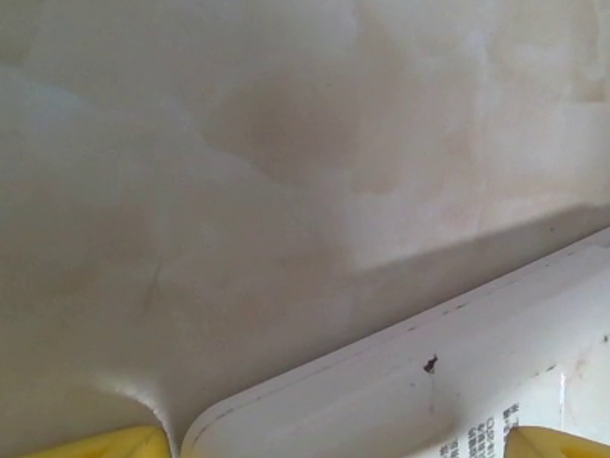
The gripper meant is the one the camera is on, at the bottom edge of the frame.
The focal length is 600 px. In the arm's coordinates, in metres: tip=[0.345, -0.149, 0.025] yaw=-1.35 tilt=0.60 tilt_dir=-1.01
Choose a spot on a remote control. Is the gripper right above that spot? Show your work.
Remote control: at (461, 397)
Going straight down, the gripper lands at: (334, 453)
Offset right in the picture ~ 0.022 m
Offset up in the picture ~ 0.005 m
Picture right, in the arm's axes = (cos(yaw), sin(yaw)) = (cos(-1.35), sin(-1.35)) = (0.219, -0.976)
Picture up, in the arm's axes = (-sin(yaw), cos(yaw)) = (0.976, 0.219)
Move = offset right * picture right + offset up * picture up = 0.022 * (0.219, -0.976) + 0.005 * (0.976, 0.219) = (0.010, -0.020) m
New position = tip + move = (0.345, -0.149) + (0.010, -0.020) = (0.355, -0.169) m
Length of the move = sqrt(0.010**2 + (-0.020)**2) = 0.022 m
Lined up (within 0.02 m)? 0.022 >= 0.02, so no
